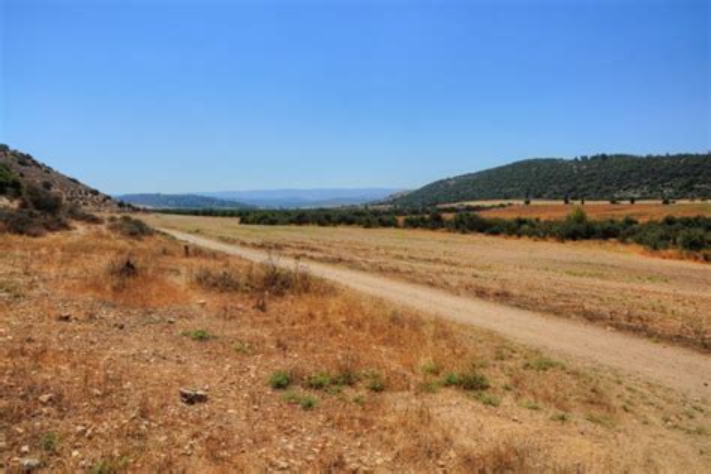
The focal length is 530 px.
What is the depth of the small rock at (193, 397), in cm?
666.0
